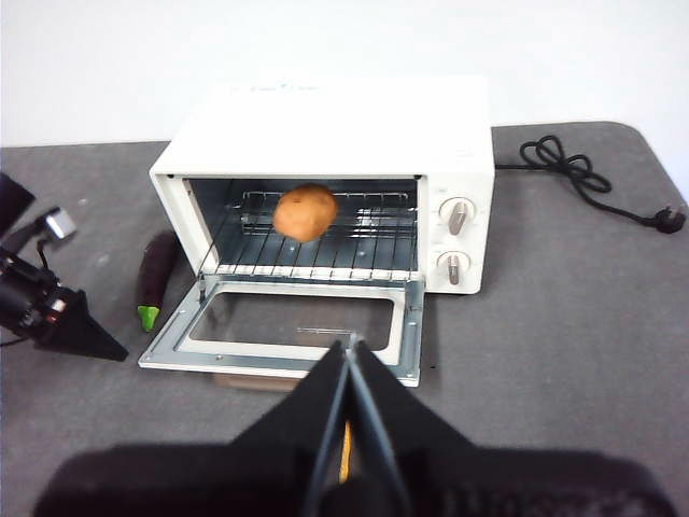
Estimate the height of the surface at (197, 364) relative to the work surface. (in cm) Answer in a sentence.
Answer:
It's 6.6 centimeters up.
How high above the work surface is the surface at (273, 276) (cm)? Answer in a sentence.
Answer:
It's 4.1 centimeters up.
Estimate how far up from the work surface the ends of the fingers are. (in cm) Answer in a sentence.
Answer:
I'd estimate 36.4 centimeters.
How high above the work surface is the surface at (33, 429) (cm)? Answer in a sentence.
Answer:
Its height is 0.0 centimeters.
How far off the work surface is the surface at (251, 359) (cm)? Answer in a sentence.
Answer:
Its height is 6.3 centimeters.
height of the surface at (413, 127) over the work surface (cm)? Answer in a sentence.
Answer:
It's 20.3 centimeters up.
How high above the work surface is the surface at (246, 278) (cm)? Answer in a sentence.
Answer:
Its height is 3.7 centimeters.
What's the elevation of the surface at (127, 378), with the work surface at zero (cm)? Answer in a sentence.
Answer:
Its height is 0.0 centimeters.
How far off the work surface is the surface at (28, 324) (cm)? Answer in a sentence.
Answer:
It's 13.2 centimeters up.
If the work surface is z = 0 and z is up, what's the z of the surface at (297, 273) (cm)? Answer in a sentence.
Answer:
Its height is 4.5 centimeters.
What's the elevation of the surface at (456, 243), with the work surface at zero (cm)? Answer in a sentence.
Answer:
Its height is 11.0 centimeters.
